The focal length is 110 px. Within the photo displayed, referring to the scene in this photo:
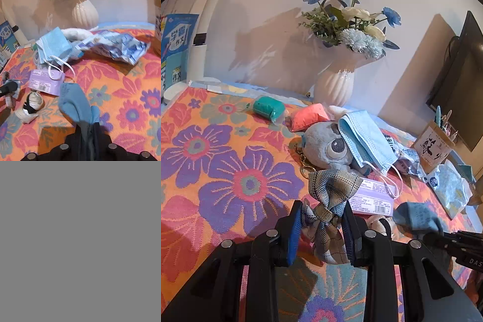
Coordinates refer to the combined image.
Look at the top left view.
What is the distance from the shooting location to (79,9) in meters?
0.299

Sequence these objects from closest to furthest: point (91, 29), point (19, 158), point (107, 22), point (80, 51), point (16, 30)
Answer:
1. point (19, 158)
2. point (80, 51)
3. point (91, 29)
4. point (107, 22)
5. point (16, 30)

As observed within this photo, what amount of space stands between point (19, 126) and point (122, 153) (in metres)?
0.177

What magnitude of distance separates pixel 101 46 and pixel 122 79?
6.9 cm

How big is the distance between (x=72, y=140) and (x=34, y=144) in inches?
3.42

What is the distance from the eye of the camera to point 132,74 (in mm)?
165

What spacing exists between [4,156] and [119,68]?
0.270 meters

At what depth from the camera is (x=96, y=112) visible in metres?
0.128

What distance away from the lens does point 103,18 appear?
398 millimetres

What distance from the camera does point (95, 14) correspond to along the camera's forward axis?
12.51 inches

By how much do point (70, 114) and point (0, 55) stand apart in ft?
1.897

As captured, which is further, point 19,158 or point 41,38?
point 41,38

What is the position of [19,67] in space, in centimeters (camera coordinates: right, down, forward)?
(-21.4, -5.5, 33.5)

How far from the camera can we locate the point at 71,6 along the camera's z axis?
1.274ft

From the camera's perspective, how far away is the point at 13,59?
41.0 centimetres

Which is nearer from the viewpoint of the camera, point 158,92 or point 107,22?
point 158,92

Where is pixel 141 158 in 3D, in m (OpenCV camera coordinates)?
(0.043, 0.053, 0.051)

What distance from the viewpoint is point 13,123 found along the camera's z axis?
0.168 meters

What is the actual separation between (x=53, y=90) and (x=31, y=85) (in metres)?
0.062

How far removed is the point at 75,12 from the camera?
311 millimetres

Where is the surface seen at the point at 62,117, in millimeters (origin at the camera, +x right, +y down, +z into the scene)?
(-26, 53, 147)

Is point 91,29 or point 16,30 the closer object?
point 91,29

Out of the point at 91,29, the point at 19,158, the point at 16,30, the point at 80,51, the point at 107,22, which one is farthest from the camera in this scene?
the point at 16,30
